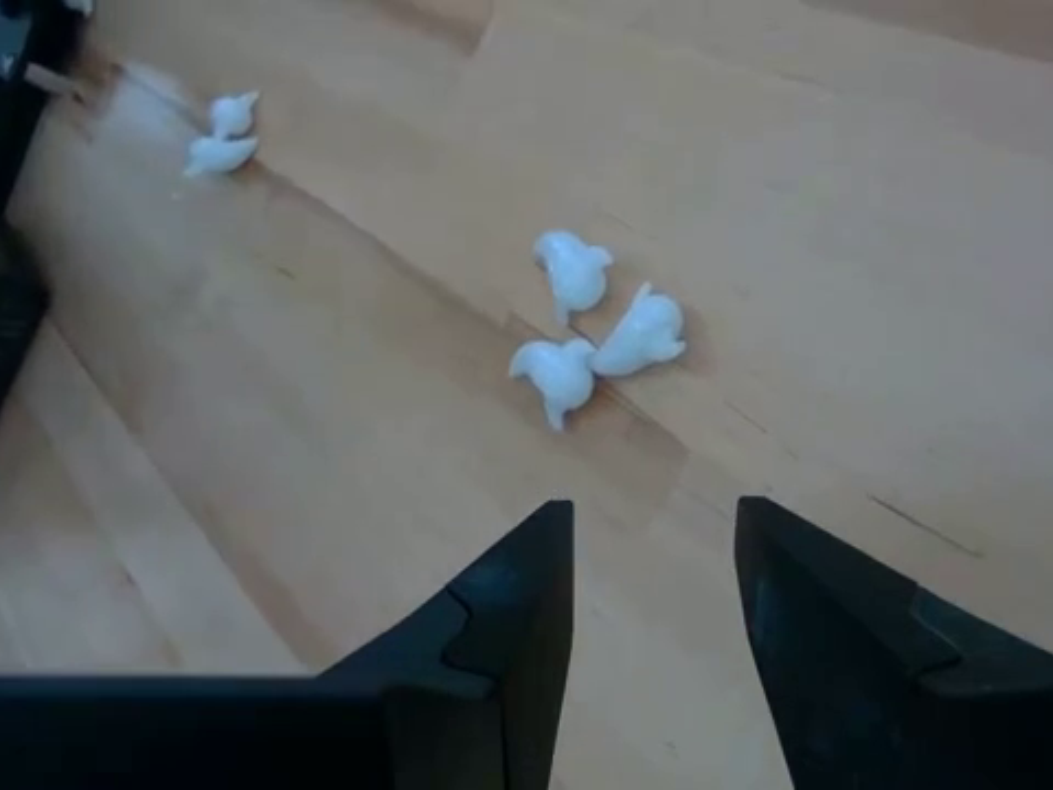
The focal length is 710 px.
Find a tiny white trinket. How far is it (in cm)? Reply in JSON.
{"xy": [575, 262], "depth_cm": 19.3}
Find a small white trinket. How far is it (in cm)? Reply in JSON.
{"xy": [547, 360], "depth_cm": 19.3}
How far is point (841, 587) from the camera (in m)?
0.07
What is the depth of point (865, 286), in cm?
16.0
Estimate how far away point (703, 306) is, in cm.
18.1
